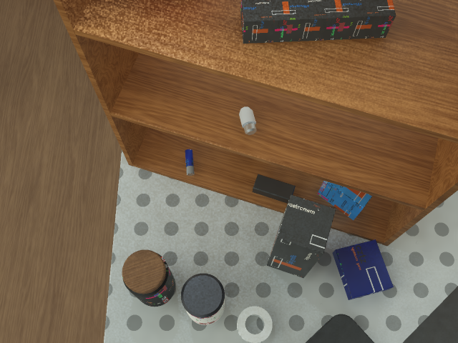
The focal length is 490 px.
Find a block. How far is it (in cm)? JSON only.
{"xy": [273, 189], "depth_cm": 89.1}
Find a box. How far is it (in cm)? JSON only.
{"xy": [344, 199], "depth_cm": 85.0}
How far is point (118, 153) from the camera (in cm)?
198.9
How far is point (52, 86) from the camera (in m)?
2.111
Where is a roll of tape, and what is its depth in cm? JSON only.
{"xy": [265, 321], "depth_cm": 81.5}
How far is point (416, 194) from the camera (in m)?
0.704
